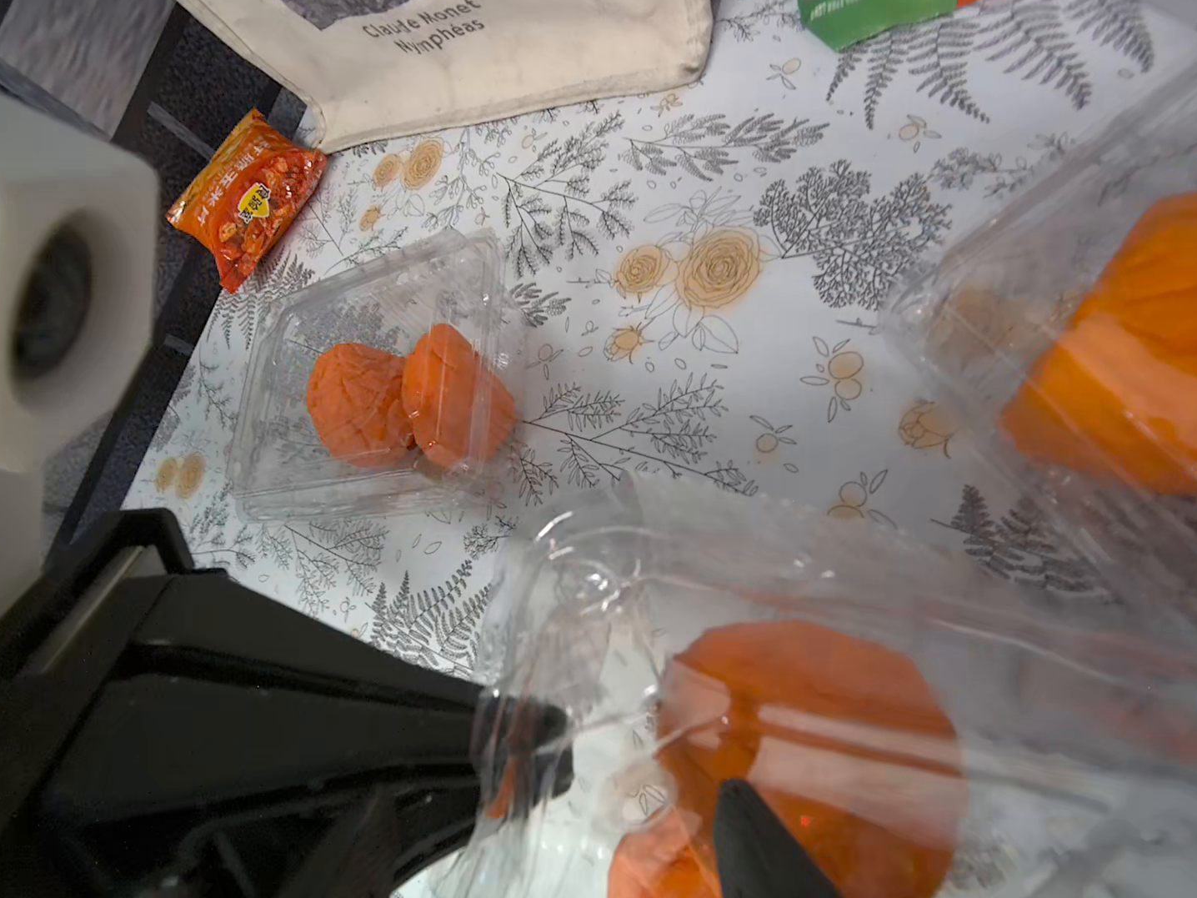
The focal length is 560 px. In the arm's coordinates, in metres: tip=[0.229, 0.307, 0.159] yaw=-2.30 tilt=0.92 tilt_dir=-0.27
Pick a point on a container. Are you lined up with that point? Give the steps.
Container: pixel (381, 305)
Spot straight below the gripper: (742, 753)
Offset right in the picture ≈ -0.207 m
Offset up in the picture ≈ 0.254 m
Picture right, in the arm's axes = (cos(yaw), sin(yaw)) = (cos(-2.30), sin(-2.30)) = (-0.666, -0.746)
Picture up, in the arm's axes = (-sin(yaw), cos(yaw)) = (0.746, -0.666)
Move = offset right * picture right + offset up * picture up = -0.207 * (-0.666, -0.746) + 0.254 * (0.746, -0.666) = (0.327, -0.015) m
Target = tip + move = (0.229, 0.307) + (0.327, -0.015) = (0.556, 0.292) m
Distance to move = sqrt(0.327^2 + (-0.015)^2) = 0.327 m
Lined up (within 0.02 m)? 0.327 >= 0.02, so no
